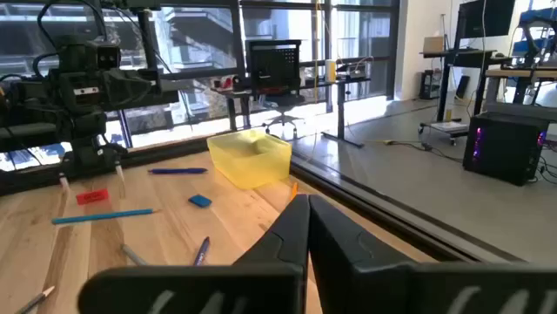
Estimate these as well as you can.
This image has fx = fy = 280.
The camera is separated from the blue eraser at pixel (197, 200) by 506 millimeters.
The left/right gap between the gripper fingers and the blue eraser at pixel (197, 200) measures 166 millimeters to the left.
